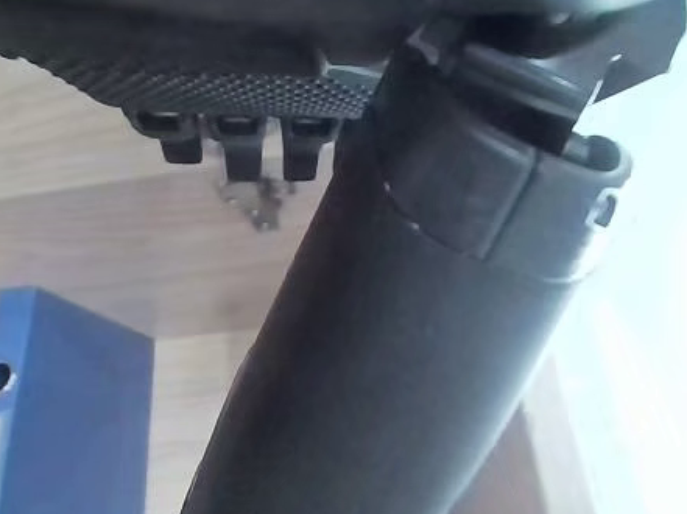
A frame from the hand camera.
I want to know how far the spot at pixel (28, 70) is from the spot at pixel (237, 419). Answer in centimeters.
Roughly 20.9 centimeters.
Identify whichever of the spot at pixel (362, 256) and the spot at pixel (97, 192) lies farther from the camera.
The spot at pixel (97, 192).
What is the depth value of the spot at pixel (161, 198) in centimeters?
Roughly 27.9 centimeters.
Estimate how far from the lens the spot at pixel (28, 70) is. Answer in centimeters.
Roughly 19.9 centimeters.
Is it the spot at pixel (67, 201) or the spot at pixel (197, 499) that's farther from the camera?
The spot at pixel (67, 201).
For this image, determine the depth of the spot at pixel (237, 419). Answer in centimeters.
Roughly 6.9 centimeters.
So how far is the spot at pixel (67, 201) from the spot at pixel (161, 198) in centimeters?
Roughly 5.5 centimeters.
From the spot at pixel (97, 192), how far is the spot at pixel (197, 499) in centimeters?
Roughly 23.7 centimeters.
